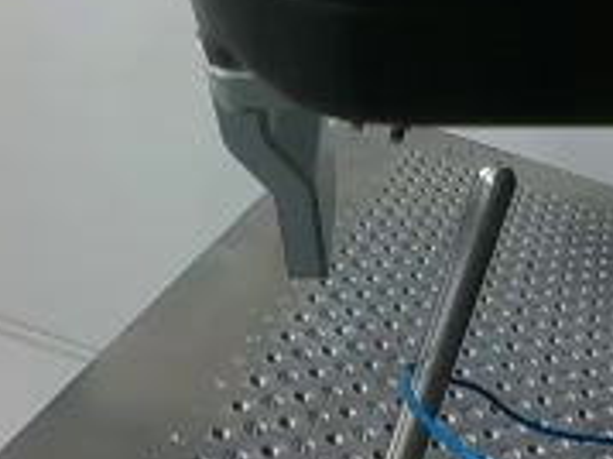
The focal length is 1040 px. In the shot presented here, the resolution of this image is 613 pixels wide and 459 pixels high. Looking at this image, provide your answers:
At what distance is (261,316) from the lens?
0.487 meters

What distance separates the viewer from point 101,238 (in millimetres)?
1470

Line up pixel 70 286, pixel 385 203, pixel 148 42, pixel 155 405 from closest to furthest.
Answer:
pixel 155 405, pixel 385 203, pixel 148 42, pixel 70 286

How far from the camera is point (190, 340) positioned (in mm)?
458

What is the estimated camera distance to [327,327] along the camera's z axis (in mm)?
492

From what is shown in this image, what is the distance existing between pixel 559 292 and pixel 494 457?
0.173m

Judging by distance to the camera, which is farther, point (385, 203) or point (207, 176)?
point (207, 176)

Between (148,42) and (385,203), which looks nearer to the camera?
(385,203)

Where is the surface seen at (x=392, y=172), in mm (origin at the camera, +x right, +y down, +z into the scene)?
(56, -37, 678)

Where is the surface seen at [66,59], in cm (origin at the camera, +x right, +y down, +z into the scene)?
(-30.4, -21.8, 137.8)

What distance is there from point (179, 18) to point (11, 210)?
1.284ft

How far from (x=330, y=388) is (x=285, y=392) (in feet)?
0.069

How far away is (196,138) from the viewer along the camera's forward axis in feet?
4.472

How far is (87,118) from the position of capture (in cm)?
140.2

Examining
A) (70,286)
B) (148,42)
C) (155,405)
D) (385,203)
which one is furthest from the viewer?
(70,286)

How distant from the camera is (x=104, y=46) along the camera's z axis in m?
1.353

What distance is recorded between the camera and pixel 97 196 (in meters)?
1.446

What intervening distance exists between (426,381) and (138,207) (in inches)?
45.55

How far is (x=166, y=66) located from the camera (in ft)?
4.379

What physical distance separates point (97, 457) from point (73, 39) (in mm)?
1055

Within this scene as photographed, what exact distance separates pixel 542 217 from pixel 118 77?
82.0 centimetres

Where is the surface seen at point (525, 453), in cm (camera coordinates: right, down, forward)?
(9.2, 9.5, 43.3)
